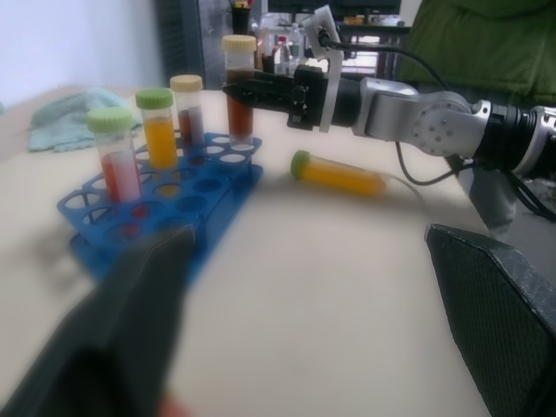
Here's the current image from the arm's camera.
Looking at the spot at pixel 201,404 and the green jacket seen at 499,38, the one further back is the green jacket seen at 499,38.
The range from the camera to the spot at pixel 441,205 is 16 inches.
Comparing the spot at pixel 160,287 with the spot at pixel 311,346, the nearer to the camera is the spot at pixel 160,287.
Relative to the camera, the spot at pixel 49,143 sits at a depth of 21 inches.
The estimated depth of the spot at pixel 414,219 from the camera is 15 inches.
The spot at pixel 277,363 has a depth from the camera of 9 inches.
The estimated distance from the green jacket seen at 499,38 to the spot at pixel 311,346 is 37 inches.
